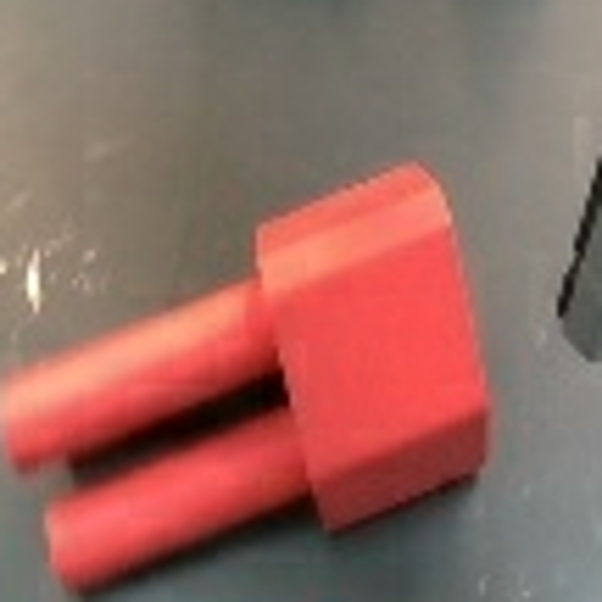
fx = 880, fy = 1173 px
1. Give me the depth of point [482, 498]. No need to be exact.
210 millimeters
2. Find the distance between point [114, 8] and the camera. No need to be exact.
286 millimeters
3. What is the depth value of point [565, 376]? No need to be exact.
221 millimeters
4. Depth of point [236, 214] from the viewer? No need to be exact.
249 millimeters
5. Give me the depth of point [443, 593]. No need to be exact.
202 millimeters
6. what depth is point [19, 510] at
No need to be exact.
219 millimeters
